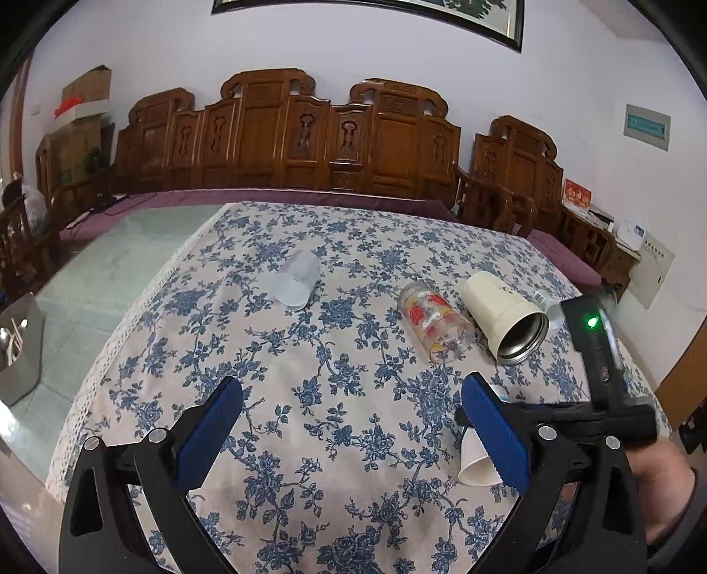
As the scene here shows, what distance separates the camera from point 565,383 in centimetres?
29.9

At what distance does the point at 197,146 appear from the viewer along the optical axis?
1.187m

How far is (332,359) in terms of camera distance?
307mm

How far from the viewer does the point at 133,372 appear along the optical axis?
0.234 m

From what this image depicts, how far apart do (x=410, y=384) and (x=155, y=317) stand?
35.7 centimetres

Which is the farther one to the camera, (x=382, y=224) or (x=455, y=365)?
(x=382, y=224)

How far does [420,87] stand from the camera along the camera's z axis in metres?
1.126

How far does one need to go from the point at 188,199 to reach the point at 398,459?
134.6cm

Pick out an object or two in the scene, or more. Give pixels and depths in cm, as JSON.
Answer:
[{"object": "frosted cup", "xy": [295, 279], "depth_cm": 35.3}]

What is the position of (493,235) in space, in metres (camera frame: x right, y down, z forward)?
(0.444, -0.168, 0.776)

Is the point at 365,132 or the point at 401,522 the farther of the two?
the point at 365,132

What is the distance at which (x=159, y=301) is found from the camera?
34.1 cm

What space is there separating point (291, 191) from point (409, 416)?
120.0 centimetres

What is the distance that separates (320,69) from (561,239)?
1719mm

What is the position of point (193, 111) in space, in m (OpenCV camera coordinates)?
(-0.904, -1.012, 1.106)

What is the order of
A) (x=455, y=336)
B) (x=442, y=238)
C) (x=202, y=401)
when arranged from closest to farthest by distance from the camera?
1. (x=202, y=401)
2. (x=455, y=336)
3. (x=442, y=238)

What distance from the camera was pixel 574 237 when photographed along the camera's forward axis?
1.223 m

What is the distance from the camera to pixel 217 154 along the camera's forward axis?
1.218 metres
